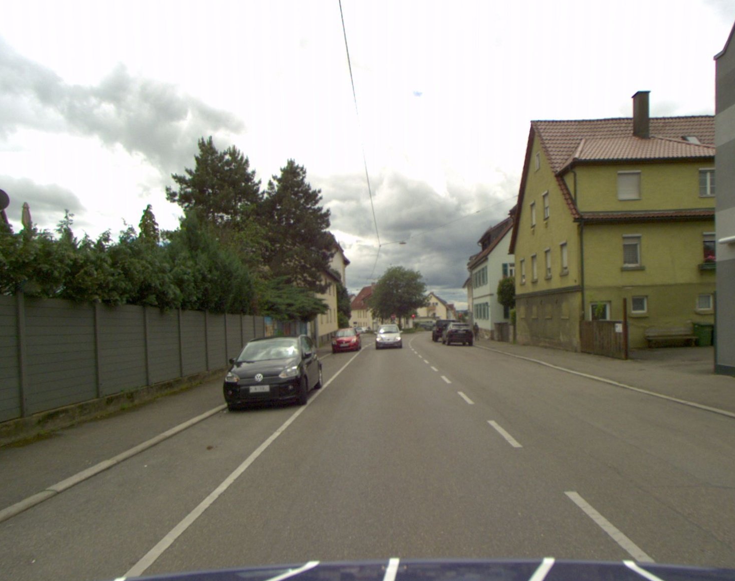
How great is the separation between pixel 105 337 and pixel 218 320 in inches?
242

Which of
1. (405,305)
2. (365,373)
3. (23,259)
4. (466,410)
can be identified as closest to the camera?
(23,259)

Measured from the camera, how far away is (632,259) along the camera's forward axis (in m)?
19.7

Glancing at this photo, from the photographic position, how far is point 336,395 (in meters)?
11.1

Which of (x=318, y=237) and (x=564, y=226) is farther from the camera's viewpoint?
(x=318, y=237)

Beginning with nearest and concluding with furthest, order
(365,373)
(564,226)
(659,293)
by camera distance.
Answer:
(365,373) < (659,293) < (564,226)

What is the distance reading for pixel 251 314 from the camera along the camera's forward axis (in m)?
19.1

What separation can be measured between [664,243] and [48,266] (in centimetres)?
2158

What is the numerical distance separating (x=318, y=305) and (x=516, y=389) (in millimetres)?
16645

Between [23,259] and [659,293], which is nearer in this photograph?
[23,259]

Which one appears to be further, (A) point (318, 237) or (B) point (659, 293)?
(A) point (318, 237)

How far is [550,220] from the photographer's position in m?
23.0

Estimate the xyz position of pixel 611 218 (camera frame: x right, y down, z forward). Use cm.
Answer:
(1048, -303, 1924)

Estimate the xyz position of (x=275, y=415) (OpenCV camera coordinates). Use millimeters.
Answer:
(-1799, 2514, 9052)

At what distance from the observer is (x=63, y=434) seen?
768cm

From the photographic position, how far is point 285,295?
24.4 m

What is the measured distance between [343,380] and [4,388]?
860 cm

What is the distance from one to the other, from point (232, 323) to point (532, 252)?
17399mm

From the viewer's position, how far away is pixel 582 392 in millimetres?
10463

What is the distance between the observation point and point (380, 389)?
37.9 feet

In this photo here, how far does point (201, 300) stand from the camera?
1351 cm

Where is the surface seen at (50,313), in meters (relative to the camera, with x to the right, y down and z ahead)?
(-5.15, 0.42, 7.84)

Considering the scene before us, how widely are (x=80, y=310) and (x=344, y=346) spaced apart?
805 inches
